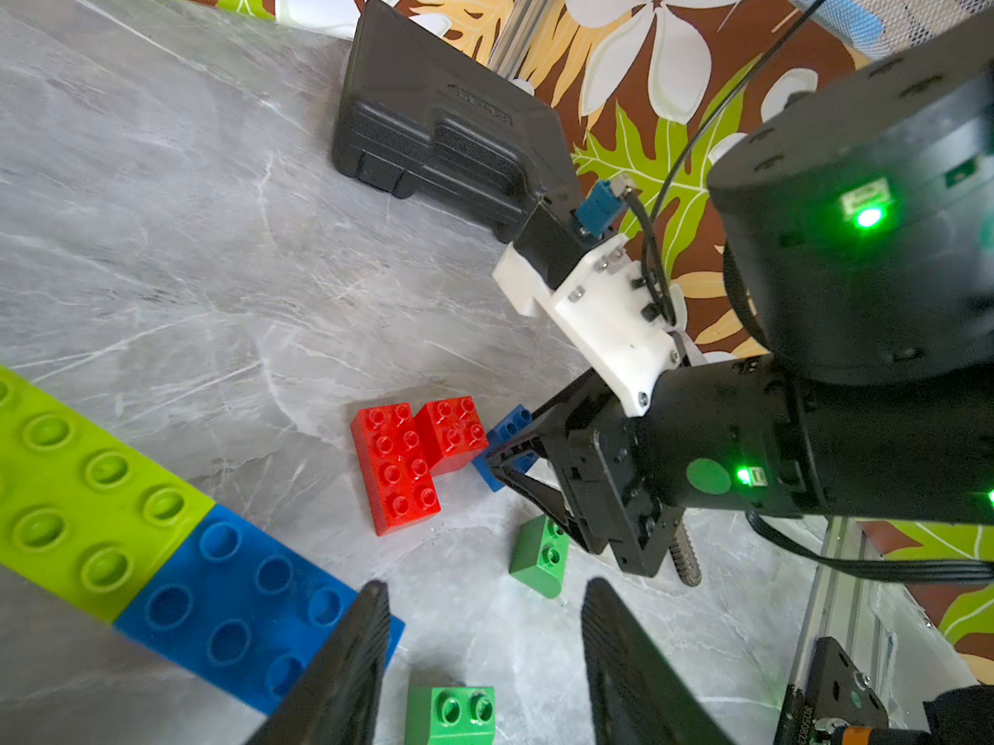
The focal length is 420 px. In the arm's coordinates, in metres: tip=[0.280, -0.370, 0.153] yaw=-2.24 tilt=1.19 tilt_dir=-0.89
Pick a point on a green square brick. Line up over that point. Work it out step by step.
Green square brick: at (450, 713)
Going straight down, the gripper lands at: (336, 662)
Gap right in the picture: about 0.046 m
Gap up in the picture: about -0.017 m
Picture right, in the arm's axes = (cos(yaw), sin(yaw)) = (cos(-2.24), sin(-2.24)) = (-0.620, -0.784)
Picture up, in the arm's axes = (-sin(yaw), cos(yaw)) = (0.784, -0.620)
Move = gap right * picture right + gap up * picture up = 0.046 * (-0.620, -0.784) + (-0.017) * (0.784, -0.620) = (-0.042, -0.026) m
New position = tip + move = (0.280, -0.370) + (-0.042, -0.026) = (0.238, -0.396) m
Distance to move = sqrt((-0.042)^2 + (-0.026)^2) = 0.049 m
Already lined up (within 0.02 m)? 0.049 >= 0.02, so no
